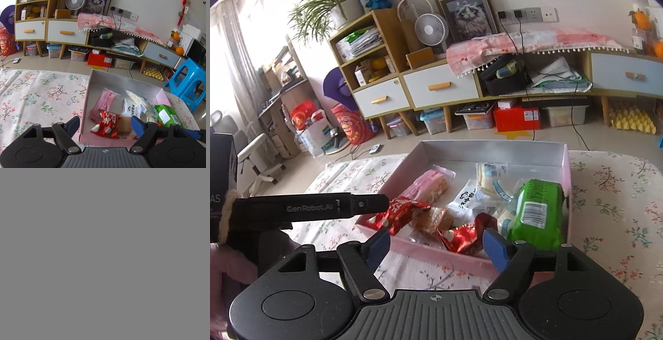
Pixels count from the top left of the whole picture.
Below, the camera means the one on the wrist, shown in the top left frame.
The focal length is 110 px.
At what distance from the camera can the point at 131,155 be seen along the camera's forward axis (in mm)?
52

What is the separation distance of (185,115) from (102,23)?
0.84 metres

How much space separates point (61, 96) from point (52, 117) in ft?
0.20

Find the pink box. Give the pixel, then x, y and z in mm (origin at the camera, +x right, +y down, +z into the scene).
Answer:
(162,95), at (202, 36, 324)

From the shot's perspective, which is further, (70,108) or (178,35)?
(178,35)

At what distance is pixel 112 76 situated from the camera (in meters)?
0.32

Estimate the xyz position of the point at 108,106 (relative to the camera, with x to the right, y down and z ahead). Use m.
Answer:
(0.013, 0.049, 0.237)

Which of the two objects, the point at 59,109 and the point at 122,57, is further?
the point at 122,57

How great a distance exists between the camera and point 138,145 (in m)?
0.06

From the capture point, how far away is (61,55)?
98.4 centimetres

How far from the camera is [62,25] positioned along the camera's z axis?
764 millimetres

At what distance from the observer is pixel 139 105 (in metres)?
0.27

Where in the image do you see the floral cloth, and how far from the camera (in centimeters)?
(33, 98), 22.8 centimeters

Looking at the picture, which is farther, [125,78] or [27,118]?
[125,78]

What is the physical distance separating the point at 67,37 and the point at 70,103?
0.78m

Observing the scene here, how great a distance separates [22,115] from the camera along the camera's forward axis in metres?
0.18

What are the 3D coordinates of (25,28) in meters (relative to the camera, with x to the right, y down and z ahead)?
(-0.717, -0.534, 0.710)

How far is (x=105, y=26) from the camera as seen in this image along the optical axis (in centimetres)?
80.6

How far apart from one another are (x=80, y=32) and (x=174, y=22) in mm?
1125
